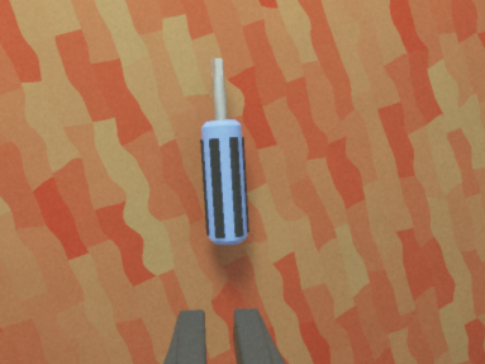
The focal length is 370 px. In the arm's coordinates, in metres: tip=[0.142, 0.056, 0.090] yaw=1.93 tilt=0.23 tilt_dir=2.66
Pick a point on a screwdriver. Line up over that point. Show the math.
Screwdriver: pixel (223, 169)
Where the gripper would land: (184, 255)
Gap right in the image ≈ 0.020 m
Gap up in the image ≈ 0.056 m
Image right, in the arm's axes = (cos(yaw), sin(yaw)) = (cos(1.93), sin(1.93)) = (-0.352, 0.936)
Image up, in the arm's axes = (-sin(yaw), cos(yaw)) = (-0.936, -0.352)
Move = gap right × image right + gap up × image up = 0.020 × (-0.352, 0.936) + 0.056 × (-0.936, -0.352) = (-0.059, -0.001) m
Target = tip + move = (0.142, 0.056) + (-0.059, -0.001) = (0.083, 0.055) m
Length of the move = √((-0.059)² + (-0.001)²) = 0.059 m
Lined up already (within 0.02 m)? 0.059 ≥ 0.02, so no
